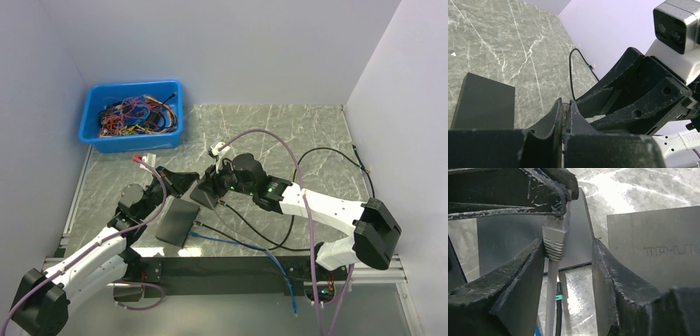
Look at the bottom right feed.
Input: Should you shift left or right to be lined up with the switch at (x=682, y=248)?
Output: Right.
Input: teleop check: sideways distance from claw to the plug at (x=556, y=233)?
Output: 0.5 cm to the left.
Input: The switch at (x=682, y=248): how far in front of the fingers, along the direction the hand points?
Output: 7.2 cm.
